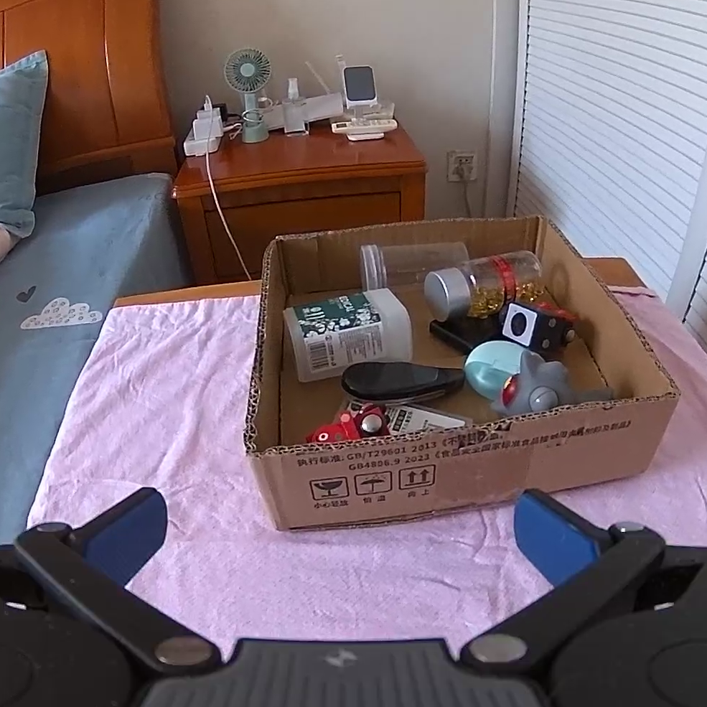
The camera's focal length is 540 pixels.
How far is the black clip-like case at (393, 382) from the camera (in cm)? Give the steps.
Actual size ≈ 8.7 cm
Edges: (340, 384), (464, 381)
Apparent size = √((464 − 340)² + (384 − 381)²) = 124 px
Distance = focal length × actual size / apparent size = 540 × 8.7 / 124 = 37.9 cm
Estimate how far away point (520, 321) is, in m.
0.377
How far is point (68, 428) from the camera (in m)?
0.393
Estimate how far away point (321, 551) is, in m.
0.304
